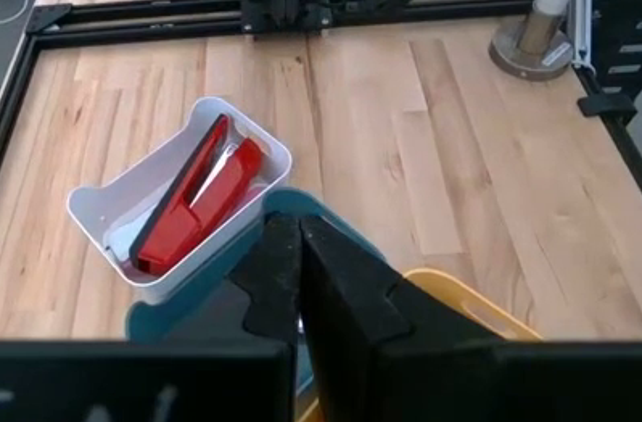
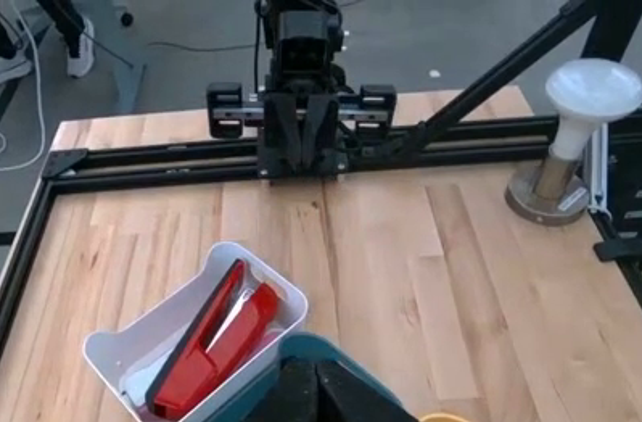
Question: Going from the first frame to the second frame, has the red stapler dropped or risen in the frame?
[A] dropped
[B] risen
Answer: [A]

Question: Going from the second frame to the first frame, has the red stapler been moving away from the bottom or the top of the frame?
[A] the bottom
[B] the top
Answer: [A]

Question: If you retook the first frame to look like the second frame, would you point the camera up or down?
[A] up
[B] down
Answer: [A]

